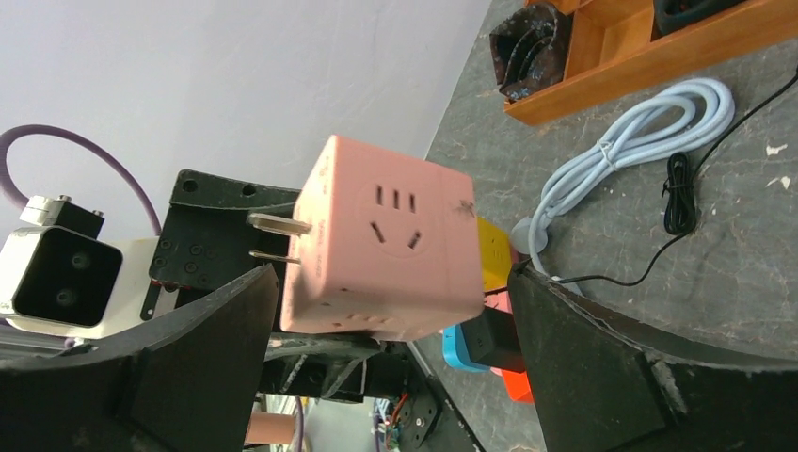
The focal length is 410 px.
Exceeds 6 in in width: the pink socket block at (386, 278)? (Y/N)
N.
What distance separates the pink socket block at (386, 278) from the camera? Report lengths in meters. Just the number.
0.127
